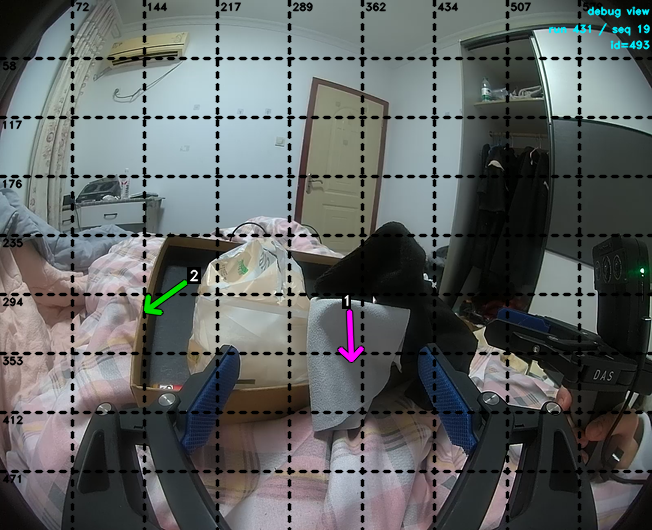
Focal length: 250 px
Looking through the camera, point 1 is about 0.11 m away.
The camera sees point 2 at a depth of 0.13 m.
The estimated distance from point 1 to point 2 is 0.13 m.
